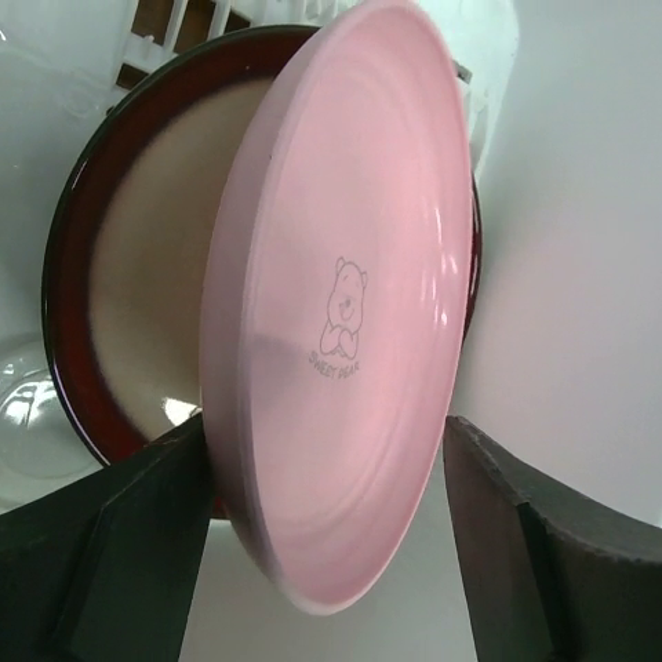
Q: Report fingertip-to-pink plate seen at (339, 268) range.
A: Approximately 52 millimetres
